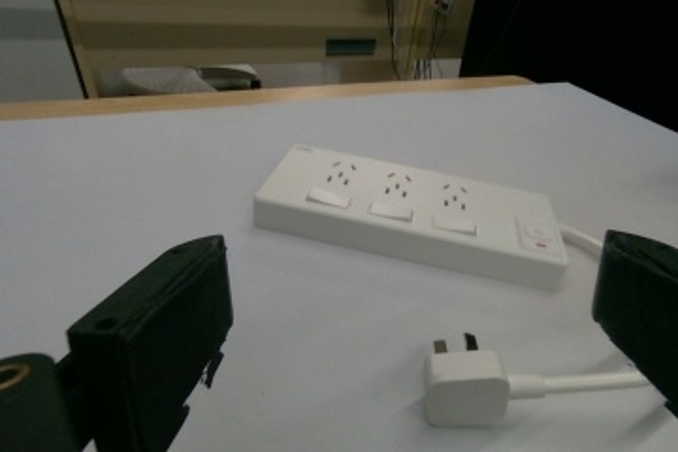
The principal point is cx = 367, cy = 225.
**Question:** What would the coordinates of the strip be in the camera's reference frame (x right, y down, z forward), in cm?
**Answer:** 3.2, -0.9, 28.4

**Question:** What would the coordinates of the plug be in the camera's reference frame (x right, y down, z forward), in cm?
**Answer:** 4.1, 6.6, 17.3

